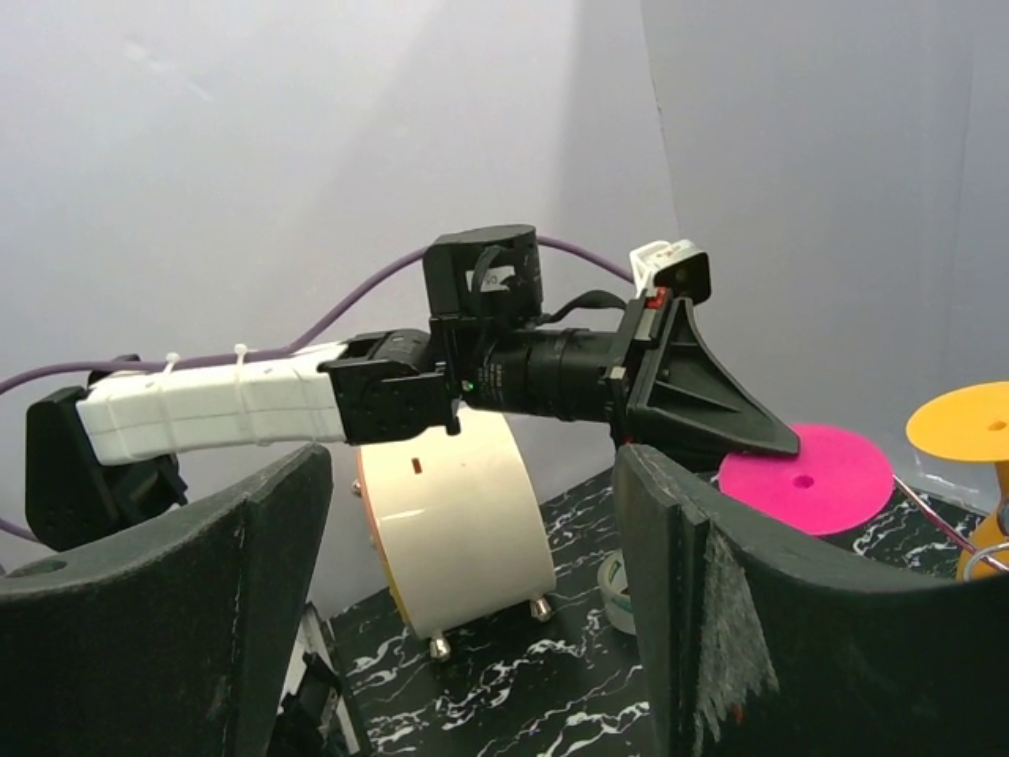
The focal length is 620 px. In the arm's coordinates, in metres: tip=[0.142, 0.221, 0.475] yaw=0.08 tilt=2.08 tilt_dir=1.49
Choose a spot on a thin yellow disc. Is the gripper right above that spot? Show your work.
Thin yellow disc: pixel (962, 426)
Spot straight below the gripper: below the picture
Error right in the picture ~ 0.224 m
Error up in the picture ~ 0.149 m
Picture right, in the arm's axes = (cos(yaw), sin(yaw)) = (cos(0.08), sin(0.08)) = (0.997, 0.080)
Picture up, in the arm's axes = (-sin(yaw), cos(yaw)) = (-0.080, 0.997)
Move = error right * picture right + error up * picture up = 0.224 * (0.997, 0.080) + 0.149 * (-0.080, 0.997) = (0.211, 0.166) m
Goal = tip + move = (0.142, 0.221) + (0.211, 0.166) = (0.353, 0.387) m
Distance to move = sqrt(0.211**2 + 0.166**2) = 0.268 m
Lined up (within 0.02 m)? 0.268 >= 0.02, so no
